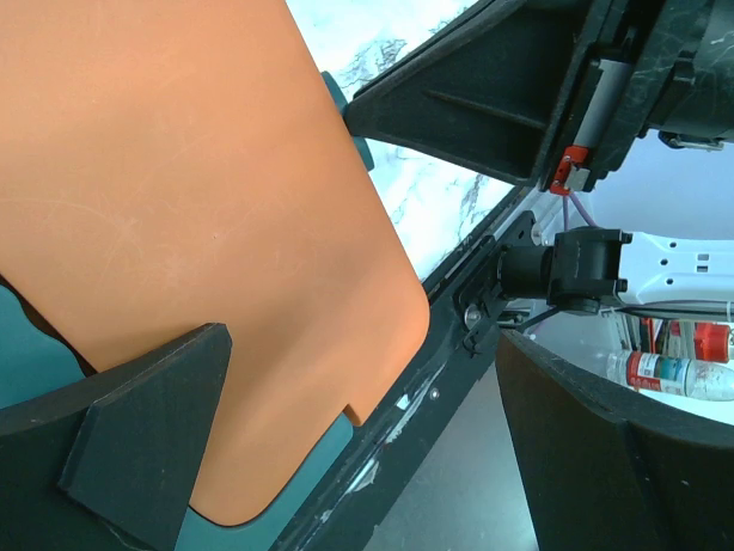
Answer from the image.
From where the camera sits, does the orange lid near (194, 216) lie nearer than the point at (289, 306)? Write 1 for yes and 0 for no. 1
What depth does the camera see the point at (331, 304) at? 0.183 metres.
What distance is the point at (362, 138) from the camera at? 0.205 metres.
